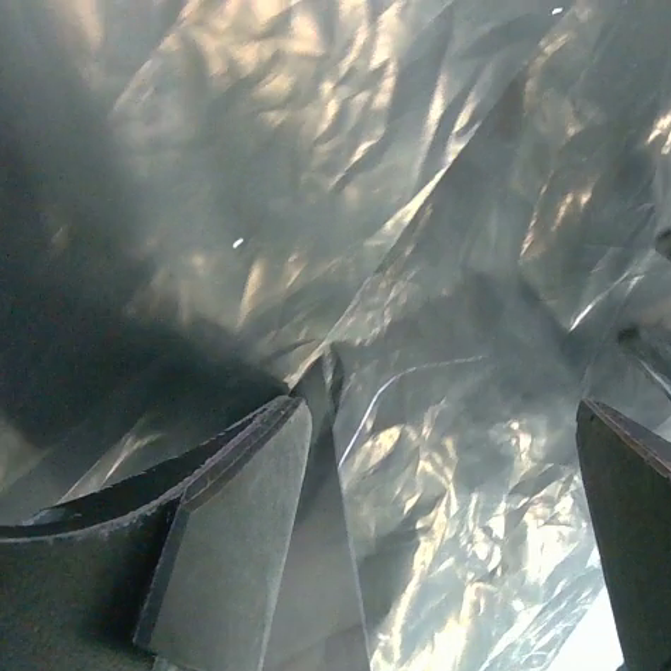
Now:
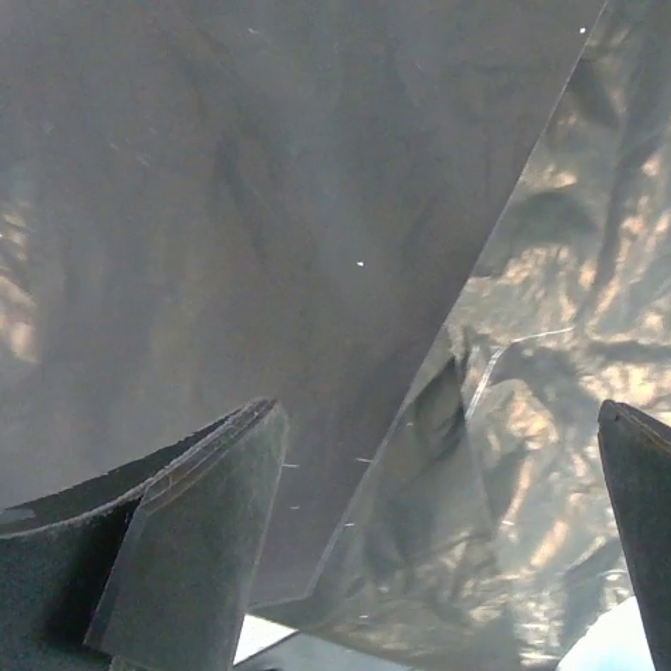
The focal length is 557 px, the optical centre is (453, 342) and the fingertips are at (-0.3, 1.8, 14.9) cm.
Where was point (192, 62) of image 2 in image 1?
out of view
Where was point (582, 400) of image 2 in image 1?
[492, 456]
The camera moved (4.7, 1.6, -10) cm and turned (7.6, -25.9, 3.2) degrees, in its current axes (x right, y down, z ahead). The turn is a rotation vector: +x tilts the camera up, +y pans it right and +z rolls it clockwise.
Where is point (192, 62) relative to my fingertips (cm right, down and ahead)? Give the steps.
In image 1: out of view, so can't triangulate
Depth ≈ 21.0 cm
Right of the camera ≈ -10.0 cm
Down from the camera ≈ -10.7 cm
From the fingertips = (right, down, depth) - fingertips = (-10.0, -10.7, 21.0) - (-0.3, 1.8, 14.9) = (-9.7, -12.5, 6.1) cm
Is that point where the fingertips would close? no
